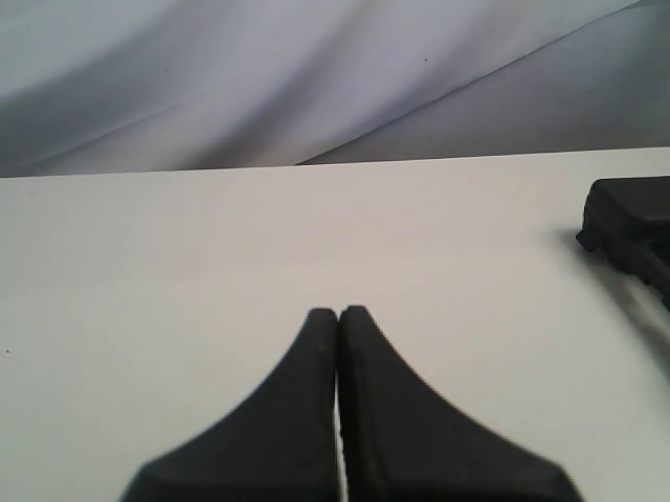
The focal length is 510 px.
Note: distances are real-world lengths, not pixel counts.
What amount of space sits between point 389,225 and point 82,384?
0.312 m

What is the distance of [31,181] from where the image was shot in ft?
2.238

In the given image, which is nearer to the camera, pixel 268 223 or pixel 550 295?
pixel 550 295

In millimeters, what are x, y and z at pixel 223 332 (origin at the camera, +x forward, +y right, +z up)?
(410, -87, -83)

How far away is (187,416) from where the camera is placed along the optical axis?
1.125 ft

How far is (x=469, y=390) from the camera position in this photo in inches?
13.69

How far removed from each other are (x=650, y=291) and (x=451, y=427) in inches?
17.05

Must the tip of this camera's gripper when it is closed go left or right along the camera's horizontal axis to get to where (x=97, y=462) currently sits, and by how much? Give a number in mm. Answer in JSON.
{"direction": "left", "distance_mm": 145}

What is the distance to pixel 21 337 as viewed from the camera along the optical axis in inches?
16.48

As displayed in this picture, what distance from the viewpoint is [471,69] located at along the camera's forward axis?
0.881 metres

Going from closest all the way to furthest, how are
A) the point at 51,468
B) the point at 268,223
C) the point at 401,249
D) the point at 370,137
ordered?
1. the point at 51,468
2. the point at 401,249
3. the point at 268,223
4. the point at 370,137

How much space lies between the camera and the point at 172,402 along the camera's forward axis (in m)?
0.354

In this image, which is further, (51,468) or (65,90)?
(65,90)

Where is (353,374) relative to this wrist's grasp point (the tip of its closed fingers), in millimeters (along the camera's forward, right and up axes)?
(-31, 2, 6)

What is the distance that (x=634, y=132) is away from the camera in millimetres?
951

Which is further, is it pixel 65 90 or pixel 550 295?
pixel 65 90

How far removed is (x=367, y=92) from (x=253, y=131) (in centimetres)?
21.5

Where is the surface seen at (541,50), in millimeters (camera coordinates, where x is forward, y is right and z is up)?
(871, 349, 297)

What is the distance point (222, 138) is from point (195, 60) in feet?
0.468

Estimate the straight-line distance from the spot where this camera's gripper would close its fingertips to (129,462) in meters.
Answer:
0.258

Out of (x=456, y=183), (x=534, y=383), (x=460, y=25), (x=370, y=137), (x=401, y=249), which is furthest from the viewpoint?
(x=370, y=137)

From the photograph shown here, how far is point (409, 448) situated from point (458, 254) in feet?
1.431

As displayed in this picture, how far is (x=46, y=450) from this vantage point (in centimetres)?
32.7

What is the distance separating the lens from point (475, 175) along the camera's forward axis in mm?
628

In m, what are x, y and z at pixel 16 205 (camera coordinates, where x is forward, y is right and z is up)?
(0.624, -0.379, 0.027)

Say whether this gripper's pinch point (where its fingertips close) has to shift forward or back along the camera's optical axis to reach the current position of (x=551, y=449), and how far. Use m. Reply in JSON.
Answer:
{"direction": "forward", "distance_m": 0.189}

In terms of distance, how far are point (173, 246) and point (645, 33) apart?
0.830m
